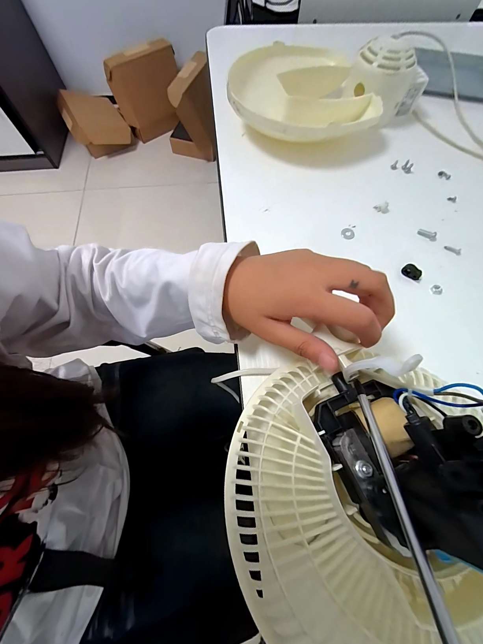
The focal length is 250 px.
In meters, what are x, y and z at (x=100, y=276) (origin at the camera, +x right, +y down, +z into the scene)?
(-0.146, -0.047, 0.259)

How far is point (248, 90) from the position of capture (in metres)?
0.390

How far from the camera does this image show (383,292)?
166 mm

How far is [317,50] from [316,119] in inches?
5.99

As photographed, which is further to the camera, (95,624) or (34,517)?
(95,624)

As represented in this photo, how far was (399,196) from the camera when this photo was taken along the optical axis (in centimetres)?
32.6

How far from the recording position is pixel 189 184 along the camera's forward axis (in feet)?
4.404

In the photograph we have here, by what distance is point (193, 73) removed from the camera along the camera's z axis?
3.699 feet

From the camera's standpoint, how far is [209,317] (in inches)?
8.33

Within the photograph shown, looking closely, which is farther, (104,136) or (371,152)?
(104,136)

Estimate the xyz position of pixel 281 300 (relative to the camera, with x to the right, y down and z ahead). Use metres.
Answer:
(0.028, -0.015, 0.174)

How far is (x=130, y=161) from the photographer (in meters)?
1.336

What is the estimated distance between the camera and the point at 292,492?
0.150 meters

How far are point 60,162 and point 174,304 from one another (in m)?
1.616

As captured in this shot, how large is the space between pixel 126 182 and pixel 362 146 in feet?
4.143

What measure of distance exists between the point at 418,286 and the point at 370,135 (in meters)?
0.269

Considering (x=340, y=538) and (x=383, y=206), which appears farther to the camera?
(x=383, y=206)

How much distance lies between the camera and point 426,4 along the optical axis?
0.539 m

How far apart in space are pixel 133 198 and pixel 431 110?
1297mm

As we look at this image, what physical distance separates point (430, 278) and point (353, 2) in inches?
26.52

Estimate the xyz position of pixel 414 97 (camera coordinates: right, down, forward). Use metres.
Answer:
(0.252, -0.326, 0.364)

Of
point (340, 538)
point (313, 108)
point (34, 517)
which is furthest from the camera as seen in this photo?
point (313, 108)

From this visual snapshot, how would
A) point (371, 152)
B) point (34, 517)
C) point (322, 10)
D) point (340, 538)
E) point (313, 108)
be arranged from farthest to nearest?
point (322, 10), point (371, 152), point (313, 108), point (34, 517), point (340, 538)
